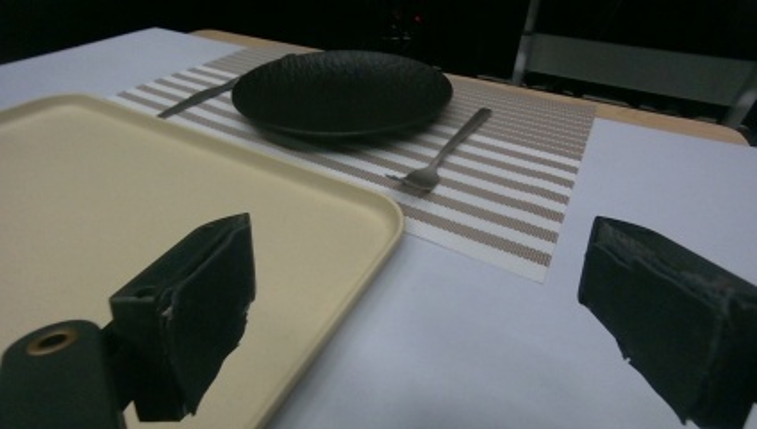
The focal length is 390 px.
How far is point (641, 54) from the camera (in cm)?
140.1
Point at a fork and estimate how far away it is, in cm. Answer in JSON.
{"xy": [445, 151], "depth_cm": 31.7}
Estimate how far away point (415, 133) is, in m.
0.347
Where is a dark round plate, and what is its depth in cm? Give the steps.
Position in the image: (341, 92)
Edges: (232, 94), (452, 94)
Apparent span = 452 - 232 = 220 px
Actual span: about 20.1 cm
Depth = focal length * actual span / apparent span = 390 * 20.1 / 220 = 35.6 cm
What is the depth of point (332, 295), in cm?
20.2
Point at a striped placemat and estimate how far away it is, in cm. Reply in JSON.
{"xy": [525, 170], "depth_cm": 30.1}
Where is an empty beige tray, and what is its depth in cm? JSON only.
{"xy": [109, 204], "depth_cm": 25.7}
